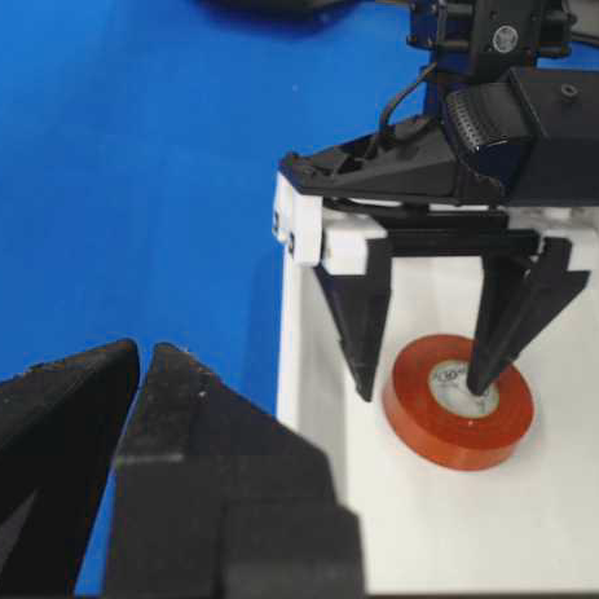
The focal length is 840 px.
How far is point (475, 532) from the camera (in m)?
0.370
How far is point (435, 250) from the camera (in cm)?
32.9
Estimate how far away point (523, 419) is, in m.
0.392
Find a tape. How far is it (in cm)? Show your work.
Pixel: (457, 430)
Opposite edges: (393, 365), (516, 442)
Span in the image = √((516 − 393)² + (442 − 365)²) = 145 px
Actual span ≈ 6.7 cm
Distance = focal length × actual span / span in the image = 840 × 6.7 / 145 = 38.8 cm
